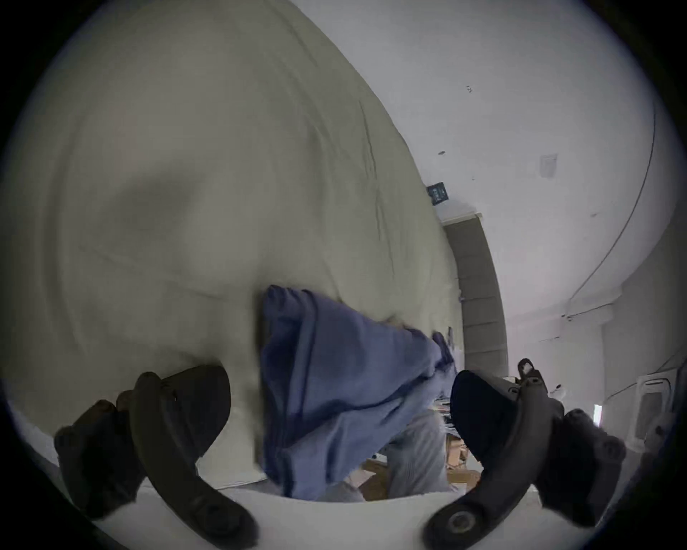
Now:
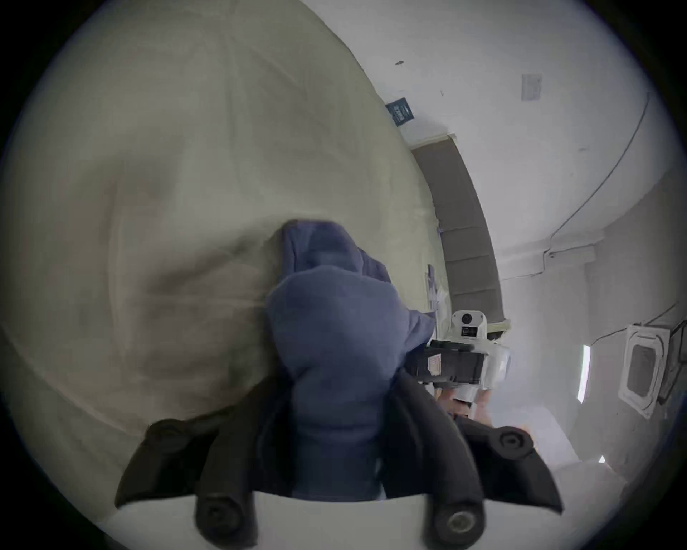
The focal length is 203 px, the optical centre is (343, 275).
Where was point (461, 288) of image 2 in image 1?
[473, 348]
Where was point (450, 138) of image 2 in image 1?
[477, 216]
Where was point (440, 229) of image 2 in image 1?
[461, 298]
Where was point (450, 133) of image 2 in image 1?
[477, 213]
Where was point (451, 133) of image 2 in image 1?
[478, 212]
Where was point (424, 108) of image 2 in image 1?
[458, 192]
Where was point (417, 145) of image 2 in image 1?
[448, 222]
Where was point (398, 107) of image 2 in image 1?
[436, 190]
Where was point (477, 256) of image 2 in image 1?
[490, 322]
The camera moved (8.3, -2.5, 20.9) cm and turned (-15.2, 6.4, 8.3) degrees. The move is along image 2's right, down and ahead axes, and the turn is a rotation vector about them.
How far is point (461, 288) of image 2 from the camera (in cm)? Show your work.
Same point in image 1: (473, 348)
Lens distortion: too large to triangulate
Estimated depth ≈ 88.1 cm
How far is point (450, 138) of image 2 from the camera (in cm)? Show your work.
Same point in image 1: (477, 216)
Lens distortion: too large to triangulate
Estimated depth ≈ 100.1 cm
